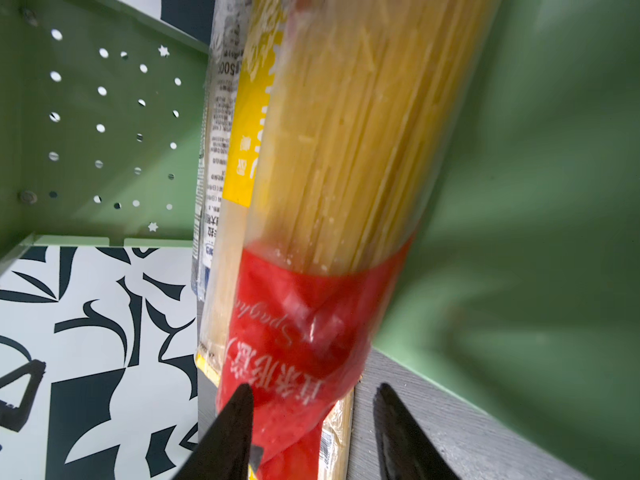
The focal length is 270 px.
Between the spot at (193, 318) and the red pack at (301, 316), the greater distance from the camera belongs to the spot at (193, 318).
The straight-line distance between the spot at (183, 290) and the red pack at (301, 316) is 794 mm.
In camera coordinates, the spot at (98, 283) has a depth of 648 mm.
The nearer to the camera, of the spot at (456, 459) and the spot at (149, 454), is the spot at (456, 459).
The actual distance between the spot at (149, 454) and the spot at (136, 322) is close to 315 mm.
Looking through the camera, the spot at (136, 322) is about 690 mm away.
The spot at (98, 283) and the spot at (130, 371) are 221 mm apart.
Seen from the camera, the spot at (183, 290) lies at a depth of 772 mm.
